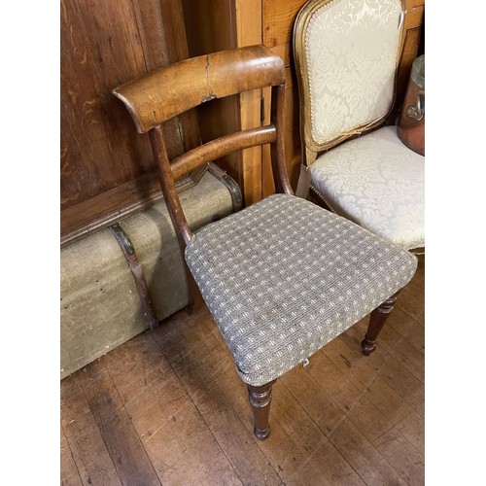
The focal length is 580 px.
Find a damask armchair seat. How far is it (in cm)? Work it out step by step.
Pixel: (375, 186)
Edge pixels: (333, 149), (424, 234)
Size in the image = √((424 - 333)² + (234 - 149)²) = 125 px
True size ≈ 32.9 cm
Depth = focal length · true size / size in the image = 580 · 32.9 / 125 = 152.7 cm
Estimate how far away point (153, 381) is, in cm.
158.7
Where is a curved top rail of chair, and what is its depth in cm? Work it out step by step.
Pixel: (198, 86)
Edge pixels: (126, 104), (280, 59)
Size in the image = √((280 - 126)² + (104 - 59)²) = 160 px
True size ≈ 35.6 cm
Depth = focal length · true size / size in the image = 580 · 35.6 / 160 = 129.1 cm
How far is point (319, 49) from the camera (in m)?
1.431
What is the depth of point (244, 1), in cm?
128.9
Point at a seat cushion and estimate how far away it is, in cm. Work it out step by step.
Pixel: (290, 280)
Edge pixels: (202, 295), (416, 259)
Size in the image = √((416 - 202)² + (295 - 259)²) = 217 px
True size ≈ 48.3 cm
Depth = focal length · true size / size in the image = 580 · 48.3 / 217 = 129.1 cm
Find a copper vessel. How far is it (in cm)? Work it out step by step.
Pixel: (414, 109)
Edge pixels: (411, 149), (420, 55)
Size in the image = √((420 - 411)² + (149 - 55)²) = 94 px
True size ≈ 25.7 cm
Depth = focal length · true size / size in the image = 580 · 25.7 / 94 = 158.6 cm
